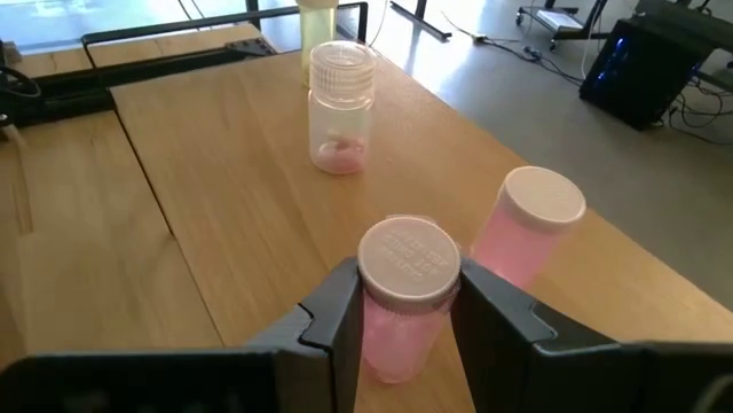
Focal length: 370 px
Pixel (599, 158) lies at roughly 1.99 m from the camera.
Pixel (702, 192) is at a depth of 1.88 m.
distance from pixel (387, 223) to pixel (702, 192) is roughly 2.45 m
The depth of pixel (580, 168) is 1.91 m.
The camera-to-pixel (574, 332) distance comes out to 0.06 m.
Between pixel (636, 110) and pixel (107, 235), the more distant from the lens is pixel (636, 110).
